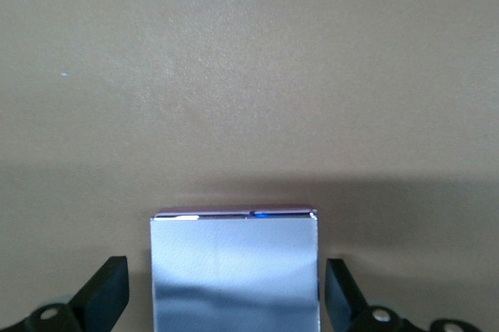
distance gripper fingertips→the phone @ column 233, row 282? I estimate 0.4 in.
